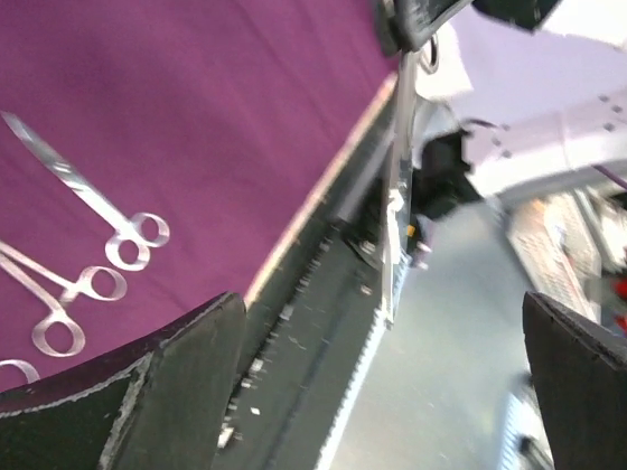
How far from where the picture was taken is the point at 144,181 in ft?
1.39

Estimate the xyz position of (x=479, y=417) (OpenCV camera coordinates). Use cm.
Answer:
(25.0, 27.5, 70.0)

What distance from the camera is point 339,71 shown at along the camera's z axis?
64.6cm

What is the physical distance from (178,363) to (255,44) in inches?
19.72

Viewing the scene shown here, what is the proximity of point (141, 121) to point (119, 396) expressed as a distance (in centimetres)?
38.5

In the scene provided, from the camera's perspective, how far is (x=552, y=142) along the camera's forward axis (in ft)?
1.47

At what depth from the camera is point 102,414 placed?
0.268 feet

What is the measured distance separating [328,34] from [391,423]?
0.50 meters

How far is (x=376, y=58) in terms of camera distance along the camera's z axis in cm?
71.4

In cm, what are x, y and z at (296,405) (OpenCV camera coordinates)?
(-1.5, 16.6, 47.8)

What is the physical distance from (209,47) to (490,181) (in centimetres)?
32.3

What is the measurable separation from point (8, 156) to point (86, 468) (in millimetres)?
343

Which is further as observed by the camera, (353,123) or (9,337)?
(353,123)

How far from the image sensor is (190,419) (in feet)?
0.38

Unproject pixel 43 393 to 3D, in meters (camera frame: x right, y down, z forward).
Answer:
(-0.039, 0.023, 0.077)

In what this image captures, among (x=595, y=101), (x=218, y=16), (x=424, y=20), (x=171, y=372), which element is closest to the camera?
(x=171, y=372)

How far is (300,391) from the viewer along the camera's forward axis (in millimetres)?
487

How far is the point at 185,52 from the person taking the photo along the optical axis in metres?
0.48

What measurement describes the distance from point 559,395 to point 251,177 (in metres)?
0.42

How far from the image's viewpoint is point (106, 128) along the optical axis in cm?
41.2

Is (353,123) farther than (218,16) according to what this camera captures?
Yes

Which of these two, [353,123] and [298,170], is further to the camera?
[353,123]

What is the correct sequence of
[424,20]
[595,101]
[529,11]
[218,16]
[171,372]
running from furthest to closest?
[218,16], [595,101], [529,11], [424,20], [171,372]
